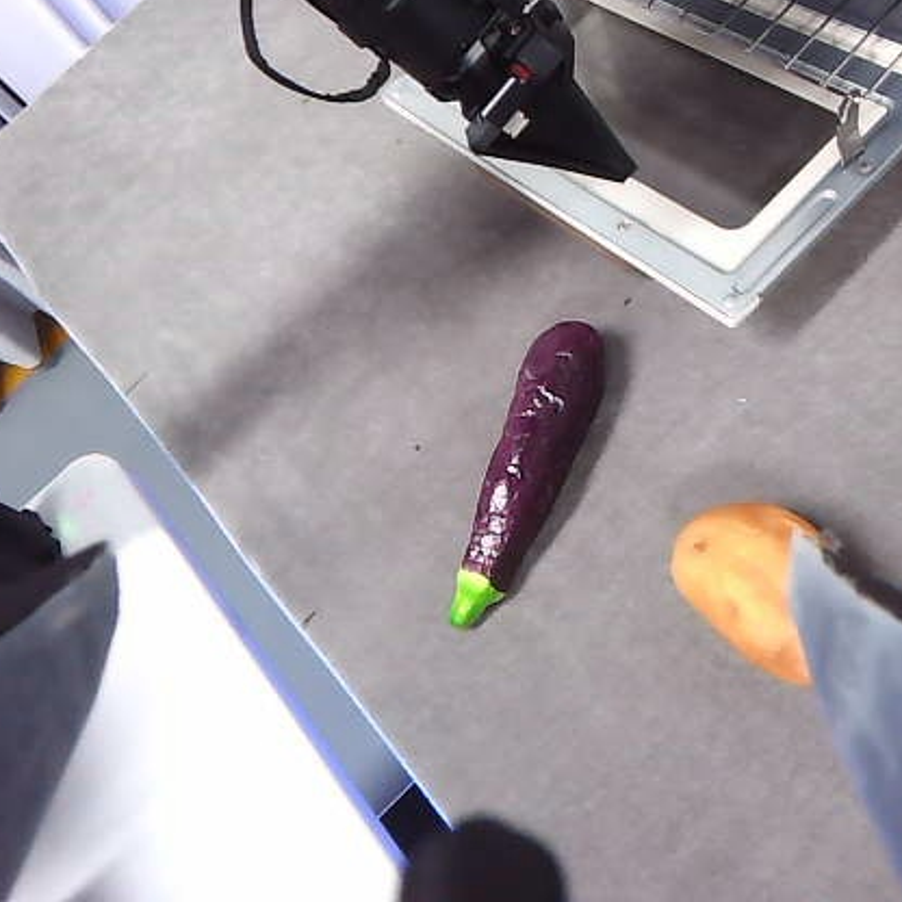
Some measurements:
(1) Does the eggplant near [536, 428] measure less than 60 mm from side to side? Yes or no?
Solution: Yes
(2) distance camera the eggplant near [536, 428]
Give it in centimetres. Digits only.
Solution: 49.2
